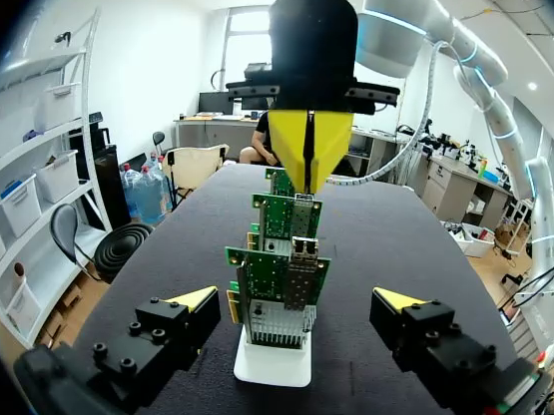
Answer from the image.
Could you work out the distance between the spot at <273, 326> and the network port at <304, 254>?

approx. 3.3 inches

Camera distance of the spot at <120, 272>?

approx. 10.1 inches

Could you check which is nearer to the camera, the network port at <304, 254> or the spot at <332, 237>?

the network port at <304, 254>

Tell me how far it is between the spot at <292, 277> and the spot at <332, 237>.

approx. 11.4 inches

Give me the range from the camera to the spot at <190, 275>.

approx. 11.1 inches

Can you tell if the spot at <292, 277> is closer to the camera than the spot at <273, 326>? Return a boolean.

true

